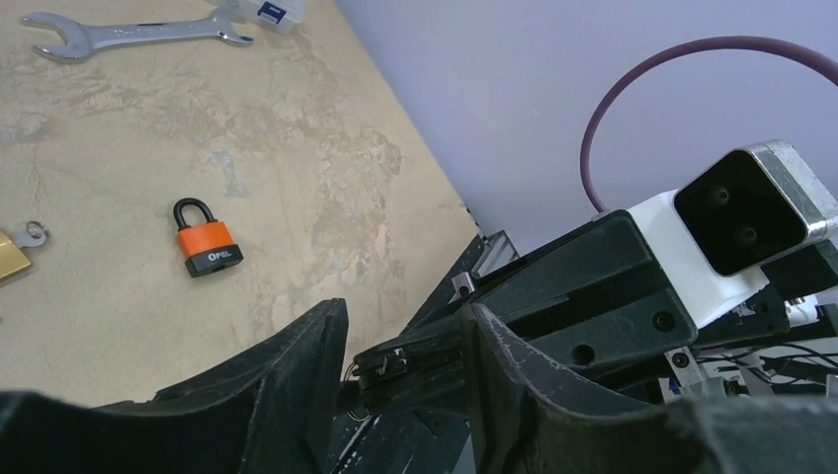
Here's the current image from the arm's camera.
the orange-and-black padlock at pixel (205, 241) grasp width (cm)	4
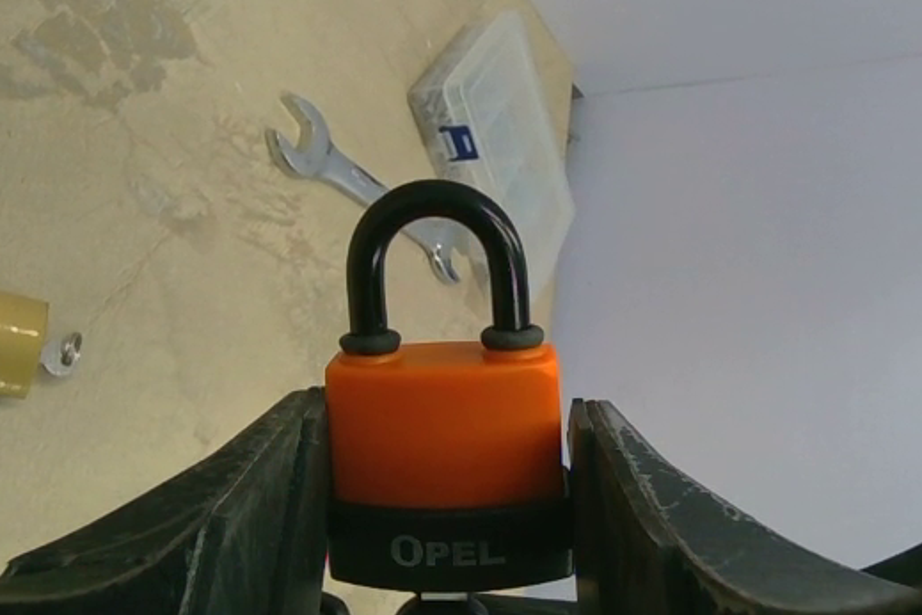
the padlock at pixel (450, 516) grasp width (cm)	4
